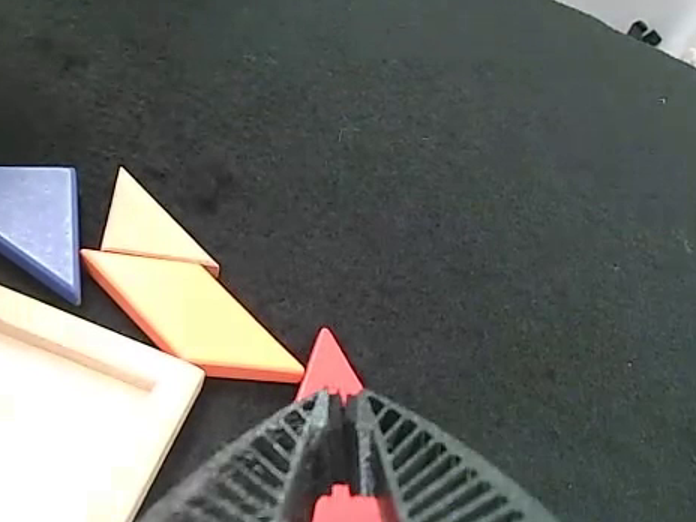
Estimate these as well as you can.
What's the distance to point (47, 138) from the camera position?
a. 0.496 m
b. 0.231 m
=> b.
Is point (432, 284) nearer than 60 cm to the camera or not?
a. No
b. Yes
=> b.
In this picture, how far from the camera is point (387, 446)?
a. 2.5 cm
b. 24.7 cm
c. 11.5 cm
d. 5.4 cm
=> c.
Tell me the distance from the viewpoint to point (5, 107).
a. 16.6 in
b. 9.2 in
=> b.
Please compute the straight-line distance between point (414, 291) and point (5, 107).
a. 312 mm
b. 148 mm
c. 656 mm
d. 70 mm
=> b.
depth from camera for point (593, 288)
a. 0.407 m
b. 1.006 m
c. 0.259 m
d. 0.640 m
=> c.
